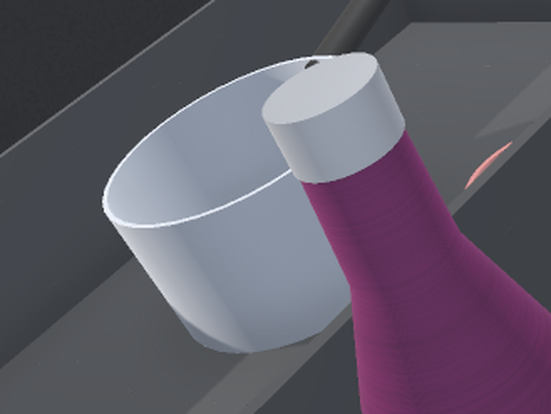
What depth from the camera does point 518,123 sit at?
659 mm

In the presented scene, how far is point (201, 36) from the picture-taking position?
2.510ft

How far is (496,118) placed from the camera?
0.68m

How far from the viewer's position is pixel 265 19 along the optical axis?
31.32 inches
